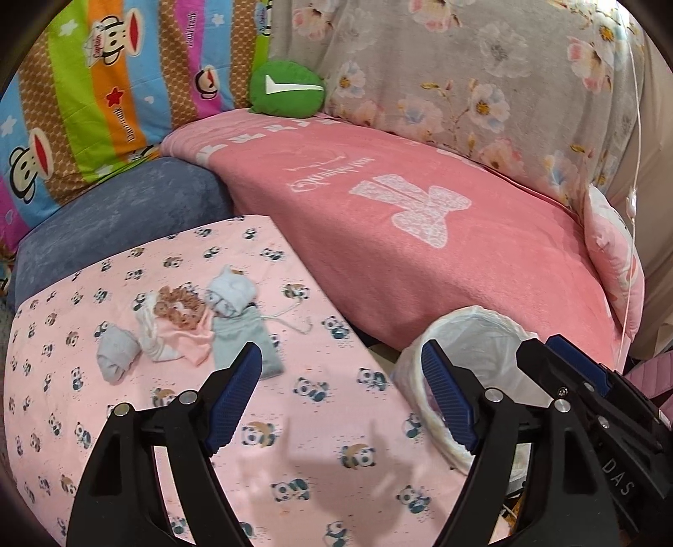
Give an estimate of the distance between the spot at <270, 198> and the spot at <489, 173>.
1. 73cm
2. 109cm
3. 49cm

1.

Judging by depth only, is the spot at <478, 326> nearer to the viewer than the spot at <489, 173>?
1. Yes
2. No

1.

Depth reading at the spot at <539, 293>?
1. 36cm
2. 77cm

1.

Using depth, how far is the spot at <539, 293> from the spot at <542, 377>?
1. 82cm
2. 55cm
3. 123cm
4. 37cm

4.

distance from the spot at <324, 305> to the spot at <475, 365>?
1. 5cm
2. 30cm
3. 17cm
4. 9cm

2.

